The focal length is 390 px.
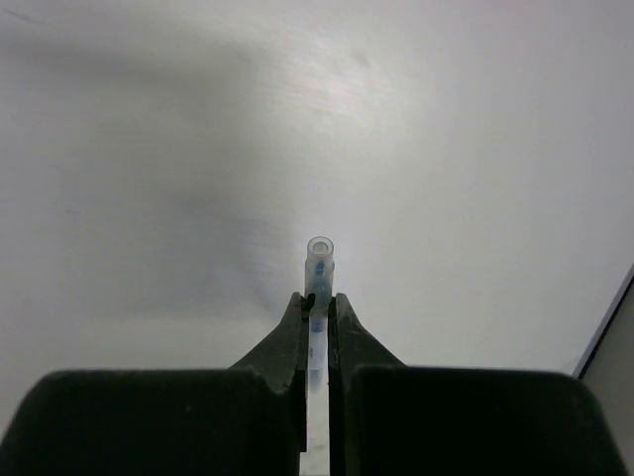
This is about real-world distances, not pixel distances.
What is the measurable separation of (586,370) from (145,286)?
0.356m

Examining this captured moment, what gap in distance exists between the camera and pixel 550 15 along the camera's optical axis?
205mm

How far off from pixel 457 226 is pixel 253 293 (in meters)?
0.132

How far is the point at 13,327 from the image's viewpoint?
209 mm

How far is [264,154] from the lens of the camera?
202 millimetres

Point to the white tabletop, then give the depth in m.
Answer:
(197, 149), 0.194 m

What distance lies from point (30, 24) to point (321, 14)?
0.125 meters

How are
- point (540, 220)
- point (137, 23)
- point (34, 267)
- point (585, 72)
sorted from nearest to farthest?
1. point (137, 23)
2. point (34, 267)
3. point (585, 72)
4. point (540, 220)

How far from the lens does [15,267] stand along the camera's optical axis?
7.78 inches

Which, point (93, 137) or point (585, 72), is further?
point (585, 72)

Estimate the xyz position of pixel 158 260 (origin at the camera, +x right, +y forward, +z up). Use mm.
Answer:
(-89, 212, -11)

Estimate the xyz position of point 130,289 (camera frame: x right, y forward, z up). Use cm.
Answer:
(-10.6, 21.5, -2.7)

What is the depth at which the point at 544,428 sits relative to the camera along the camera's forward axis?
0.031 meters

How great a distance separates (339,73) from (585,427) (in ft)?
0.628

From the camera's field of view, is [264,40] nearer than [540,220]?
Yes

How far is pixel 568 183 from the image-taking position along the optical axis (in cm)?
24.8

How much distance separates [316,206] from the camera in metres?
0.219

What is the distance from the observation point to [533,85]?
0.218m
